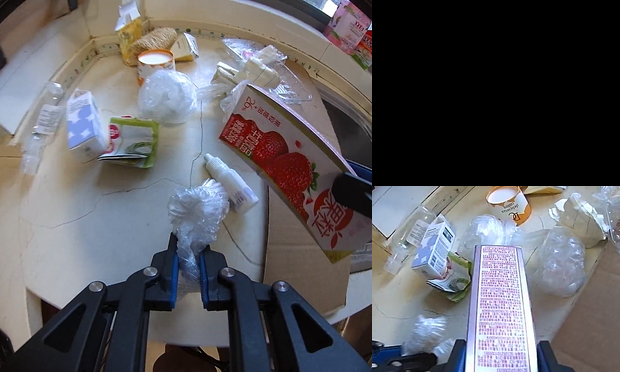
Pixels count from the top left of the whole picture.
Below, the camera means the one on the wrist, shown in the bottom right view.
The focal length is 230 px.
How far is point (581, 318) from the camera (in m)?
0.206
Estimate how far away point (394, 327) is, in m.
0.311
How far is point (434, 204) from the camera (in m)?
0.412
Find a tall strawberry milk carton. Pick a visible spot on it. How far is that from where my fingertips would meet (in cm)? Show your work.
Where the fingertips would meet: pixel (504, 349), depth ≈ 12.9 cm
Tall strawberry milk carton: pixel (499, 310), depth ≈ 12.6 cm
Forward = object depth − fingertip depth = 12.6 − 12.9 = -0.3 cm
Right of the fingertips ≈ -0.2 cm
Down from the fingertips ≈ -2.3 cm
Straight-line distance = √(forward² + right² + down²) = √((-0.3)² + (-0.2)² + (-2.3)²) = 2.3 cm
